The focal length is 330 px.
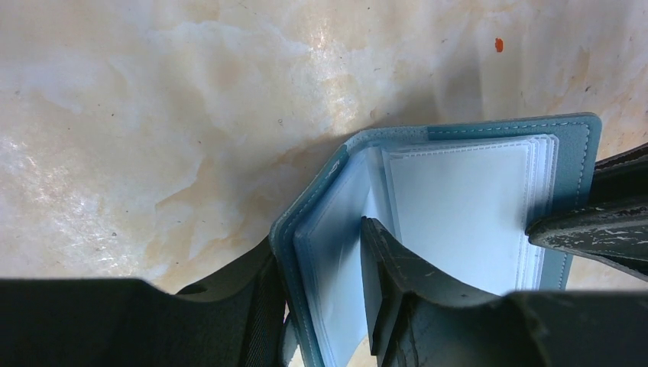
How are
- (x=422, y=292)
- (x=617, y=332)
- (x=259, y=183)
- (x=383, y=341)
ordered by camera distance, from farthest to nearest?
(x=259, y=183), (x=383, y=341), (x=422, y=292), (x=617, y=332)

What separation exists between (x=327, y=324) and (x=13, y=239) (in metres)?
0.115

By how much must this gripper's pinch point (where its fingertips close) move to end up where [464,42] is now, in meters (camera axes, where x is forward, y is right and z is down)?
(0.003, 0.063, -0.085)

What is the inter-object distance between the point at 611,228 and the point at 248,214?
14.0cm

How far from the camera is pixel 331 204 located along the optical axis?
0.386ft

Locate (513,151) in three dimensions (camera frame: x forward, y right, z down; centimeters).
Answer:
(12.3, 6.9, -1.2)

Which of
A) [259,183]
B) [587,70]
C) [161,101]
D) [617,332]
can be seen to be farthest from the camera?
[587,70]

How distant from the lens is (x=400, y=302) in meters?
0.072

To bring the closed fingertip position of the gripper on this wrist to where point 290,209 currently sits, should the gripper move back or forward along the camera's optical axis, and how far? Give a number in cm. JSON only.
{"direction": "back", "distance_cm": 3.6}

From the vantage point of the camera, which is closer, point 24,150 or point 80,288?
point 80,288

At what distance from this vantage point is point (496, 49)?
0.161 metres

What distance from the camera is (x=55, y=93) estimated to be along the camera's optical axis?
10.4 centimetres

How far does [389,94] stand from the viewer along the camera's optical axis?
5.83 inches

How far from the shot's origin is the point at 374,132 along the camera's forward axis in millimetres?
146

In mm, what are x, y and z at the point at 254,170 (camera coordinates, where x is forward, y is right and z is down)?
(138, -31, -5)

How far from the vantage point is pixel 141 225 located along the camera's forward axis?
0.421 ft

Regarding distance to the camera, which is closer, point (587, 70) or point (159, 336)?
point (159, 336)

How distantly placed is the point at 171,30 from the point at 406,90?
0.320 ft

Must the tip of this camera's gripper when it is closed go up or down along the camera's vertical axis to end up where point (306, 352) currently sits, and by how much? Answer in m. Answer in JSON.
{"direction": "down", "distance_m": 0.042}

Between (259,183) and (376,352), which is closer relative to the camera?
(376,352)

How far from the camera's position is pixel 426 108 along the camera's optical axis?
0.519ft

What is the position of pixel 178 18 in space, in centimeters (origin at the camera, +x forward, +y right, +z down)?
(10.9, -5.0, -5.5)

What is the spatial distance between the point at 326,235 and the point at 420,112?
0.080 m

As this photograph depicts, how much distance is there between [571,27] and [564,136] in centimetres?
9.8

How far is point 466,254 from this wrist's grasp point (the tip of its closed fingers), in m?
0.064

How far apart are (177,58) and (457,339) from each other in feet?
0.382

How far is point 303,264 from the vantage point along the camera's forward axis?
4.21 inches
